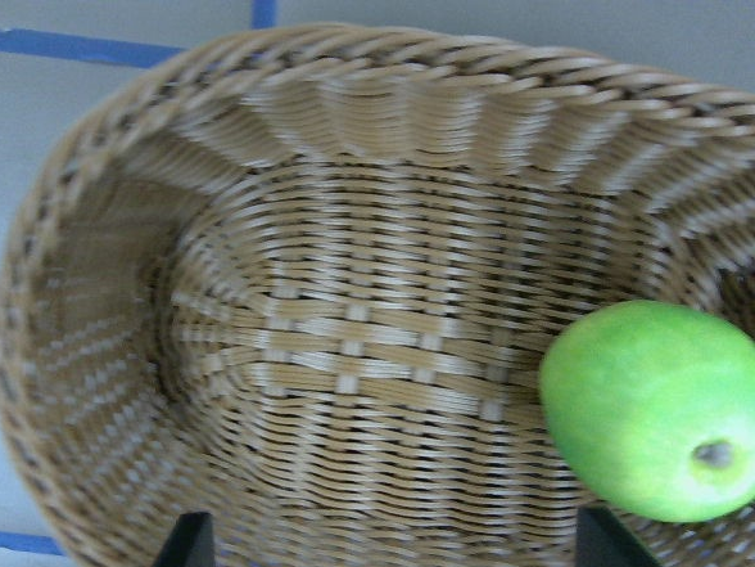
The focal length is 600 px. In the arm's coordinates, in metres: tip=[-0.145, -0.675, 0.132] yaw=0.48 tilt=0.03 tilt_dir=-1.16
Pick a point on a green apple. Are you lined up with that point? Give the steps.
Green apple: pixel (647, 379)
Where the gripper would land: (374, 405)
Offset right in the picture ≈ 0.093 m
Offset up in the picture ≈ 0.023 m
Picture right, in the arm's axes = (cos(yaw), sin(yaw)) = (cos(0.48), sin(0.48)) = (0.887, 0.462)
Picture up, in the arm's axes = (-sin(yaw), cos(yaw)) = (-0.462, 0.887)
Move = offset right × picture right + offset up × picture up = 0.093 × (0.887, 0.462) + 0.023 × (-0.462, 0.887) = (0.072, 0.063) m
Goal = tip + move = (-0.145, -0.675) + (0.072, 0.063) = (-0.073, -0.612) m
Length of the move = √(0.072² + 0.063²) = 0.096 m
Lined up (within 0.02 m)? 0.096 ≥ 0.02, so no
